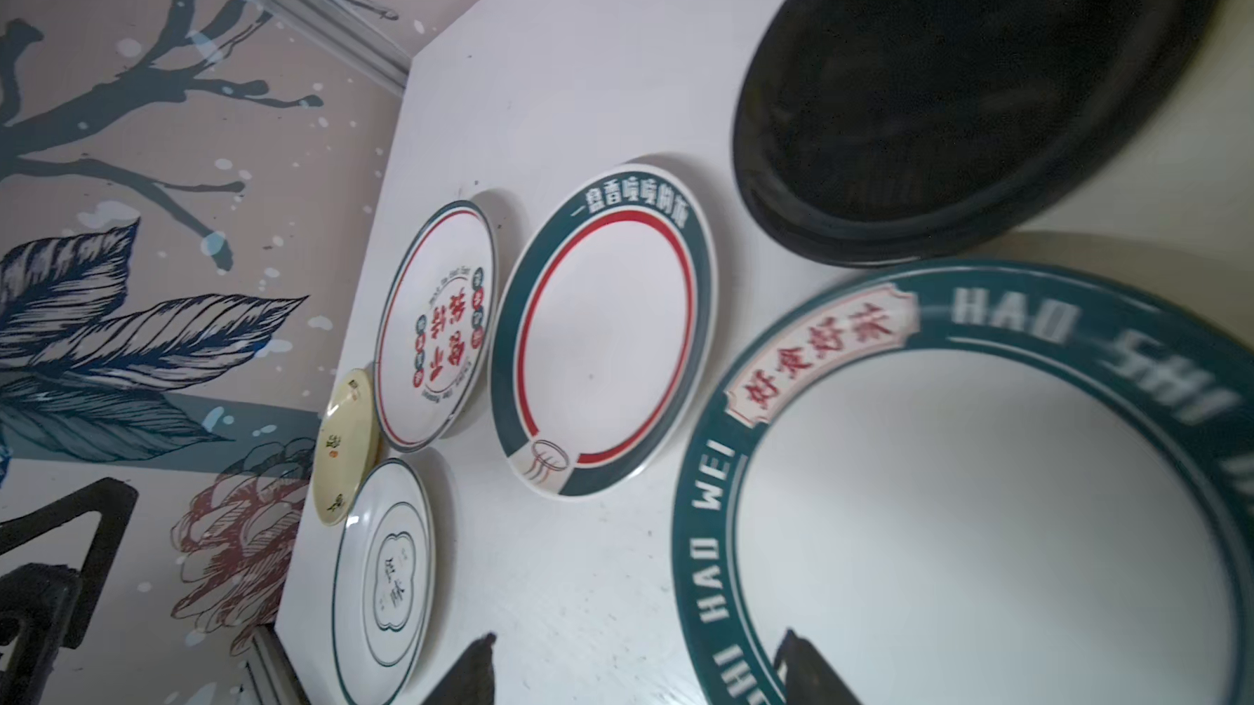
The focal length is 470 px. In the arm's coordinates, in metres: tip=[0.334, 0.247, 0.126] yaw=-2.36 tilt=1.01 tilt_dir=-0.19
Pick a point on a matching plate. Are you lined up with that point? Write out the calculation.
Matching plate: at (611, 289)
Where the gripper would land if it went straight down: (835, 612)
Offset right in the image ≈ -0.111 m
Offset up in the image ≈ 0.162 m
Image right, in the arm's axes = (cos(yaw), sin(yaw)) = (cos(-2.36), sin(-2.36)) = (-0.710, -0.704)
Image up, in the arm's axes = (-sin(yaw), cos(yaw)) = (0.704, -0.710)
Move = offset right × image right + offset up × image up = -0.111 × (-0.710, -0.704) + 0.162 × (0.704, -0.710) = (0.193, -0.037) m
New position = tip + move = (0.334, 0.247) + (0.193, -0.037) = (0.527, 0.210) m
Distance to move = √(0.193² + (-0.037)²) = 0.197 m
Lined up (within 0.02 m)? 0.197 ≥ 0.02, so no
